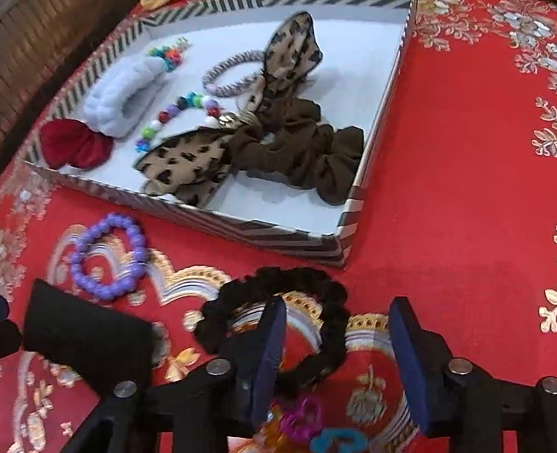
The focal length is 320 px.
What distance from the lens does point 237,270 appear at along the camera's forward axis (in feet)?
0.523

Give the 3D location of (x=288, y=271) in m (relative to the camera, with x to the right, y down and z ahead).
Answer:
(0.004, 0.020, 0.142)

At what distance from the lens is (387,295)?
0.132 m

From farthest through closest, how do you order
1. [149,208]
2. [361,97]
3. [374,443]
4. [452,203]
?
[361,97], [149,208], [452,203], [374,443]

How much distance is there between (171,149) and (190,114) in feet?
0.296

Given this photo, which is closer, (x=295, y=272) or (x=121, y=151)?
(x=295, y=272)

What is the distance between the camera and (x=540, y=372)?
0.093 metres

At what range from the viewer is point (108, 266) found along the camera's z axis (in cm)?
19.0

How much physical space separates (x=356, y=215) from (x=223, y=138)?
86 mm

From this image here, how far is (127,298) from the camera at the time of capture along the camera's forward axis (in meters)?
0.174

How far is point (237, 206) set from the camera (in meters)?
0.175

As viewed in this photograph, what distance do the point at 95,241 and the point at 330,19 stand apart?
26.7cm

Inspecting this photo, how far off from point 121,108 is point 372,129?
0.198 m

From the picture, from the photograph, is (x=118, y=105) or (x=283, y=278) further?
(x=118, y=105)

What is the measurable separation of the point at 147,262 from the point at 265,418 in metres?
0.131

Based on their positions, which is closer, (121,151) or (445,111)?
(445,111)

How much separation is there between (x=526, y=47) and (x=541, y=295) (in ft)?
0.709

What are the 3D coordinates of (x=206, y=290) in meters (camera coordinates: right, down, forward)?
(-0.038, 0.032, 0.160)

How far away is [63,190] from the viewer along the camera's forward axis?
25.1 cm

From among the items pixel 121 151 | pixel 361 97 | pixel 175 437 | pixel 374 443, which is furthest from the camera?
pixel 121 151

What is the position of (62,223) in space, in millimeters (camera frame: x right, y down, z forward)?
(-190, -2, 230)

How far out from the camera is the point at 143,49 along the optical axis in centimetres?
33.5

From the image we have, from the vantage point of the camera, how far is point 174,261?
174 millimetres
